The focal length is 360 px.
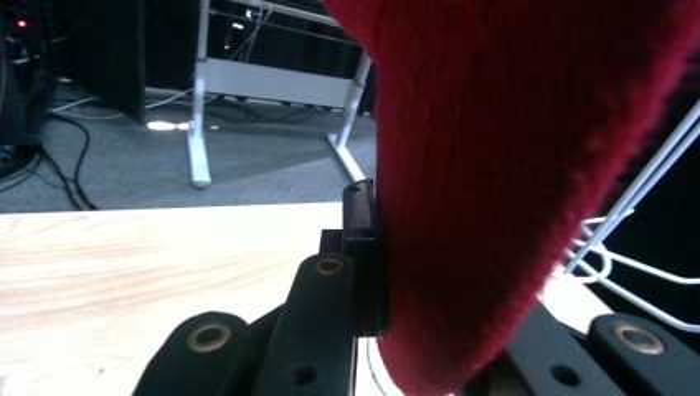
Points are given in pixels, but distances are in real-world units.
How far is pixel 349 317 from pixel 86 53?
1.911 metres

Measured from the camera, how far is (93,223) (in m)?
0.393

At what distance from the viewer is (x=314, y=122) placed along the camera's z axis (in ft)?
7.285

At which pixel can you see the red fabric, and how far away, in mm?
(494, 164), 49 mm

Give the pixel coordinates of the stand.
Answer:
(646, 180)

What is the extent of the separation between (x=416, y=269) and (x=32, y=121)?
1.684m

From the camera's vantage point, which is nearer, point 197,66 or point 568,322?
point 568,322

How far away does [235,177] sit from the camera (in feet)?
5.022

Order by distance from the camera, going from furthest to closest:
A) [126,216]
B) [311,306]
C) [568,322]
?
[568,322] > [126,216] > [311,306]

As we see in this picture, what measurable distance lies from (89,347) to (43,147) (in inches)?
55.47

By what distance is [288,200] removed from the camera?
1512mm

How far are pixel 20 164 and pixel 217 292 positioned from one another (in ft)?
4.305

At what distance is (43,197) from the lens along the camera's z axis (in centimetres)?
114.3

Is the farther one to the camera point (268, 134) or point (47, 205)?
point (268, 134)

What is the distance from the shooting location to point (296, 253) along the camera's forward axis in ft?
1.485

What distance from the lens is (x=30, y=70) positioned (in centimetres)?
134.2

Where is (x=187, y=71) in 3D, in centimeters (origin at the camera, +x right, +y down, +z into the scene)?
(-84.4, -65.7, 184.8)

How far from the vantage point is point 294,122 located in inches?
84.09

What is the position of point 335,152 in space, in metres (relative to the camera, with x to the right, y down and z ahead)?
(-0.079, -0.253, 1.988)
